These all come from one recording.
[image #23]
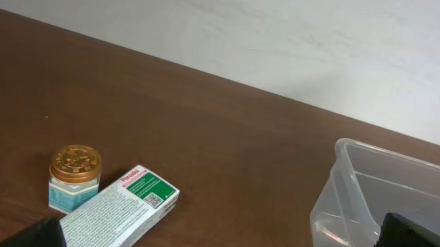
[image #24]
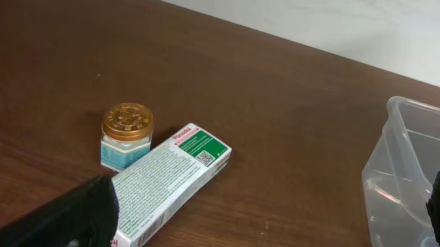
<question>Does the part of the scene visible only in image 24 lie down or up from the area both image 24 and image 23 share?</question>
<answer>down</answer>
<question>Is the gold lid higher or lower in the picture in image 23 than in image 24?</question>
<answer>lower</answer>
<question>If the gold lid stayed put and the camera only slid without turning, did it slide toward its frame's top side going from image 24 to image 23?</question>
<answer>yes</answer>
